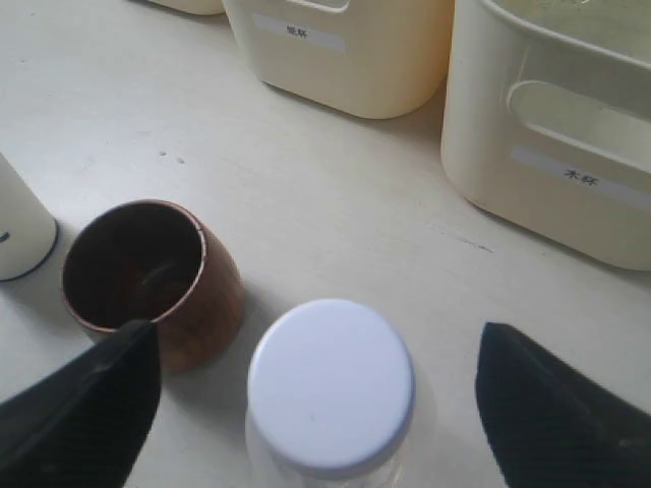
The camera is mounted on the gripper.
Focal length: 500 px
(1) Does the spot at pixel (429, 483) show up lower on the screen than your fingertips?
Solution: Yes.
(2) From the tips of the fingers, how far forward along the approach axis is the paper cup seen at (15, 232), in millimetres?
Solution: Approximately 168 mm.
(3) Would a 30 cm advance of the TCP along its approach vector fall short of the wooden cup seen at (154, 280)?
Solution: No.
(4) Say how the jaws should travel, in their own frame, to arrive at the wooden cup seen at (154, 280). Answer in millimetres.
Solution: 90 mm to the left, 53 mm down and 146 mm forward.
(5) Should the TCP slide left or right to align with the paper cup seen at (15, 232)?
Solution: Left.
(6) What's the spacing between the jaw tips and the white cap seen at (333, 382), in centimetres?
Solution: Approximately 0.8 cm.
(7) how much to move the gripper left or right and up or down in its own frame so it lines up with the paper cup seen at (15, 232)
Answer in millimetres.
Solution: 172 mm to the left and 33 mm down.
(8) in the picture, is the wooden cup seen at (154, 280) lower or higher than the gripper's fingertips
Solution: Higher.
